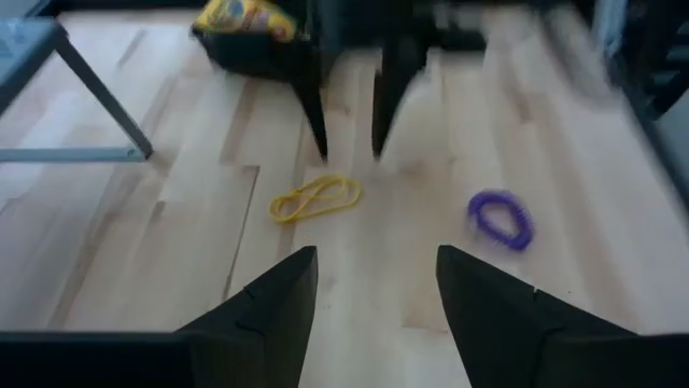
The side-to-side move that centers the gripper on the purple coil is 11.9cm right.
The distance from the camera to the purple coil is 26.4cm.
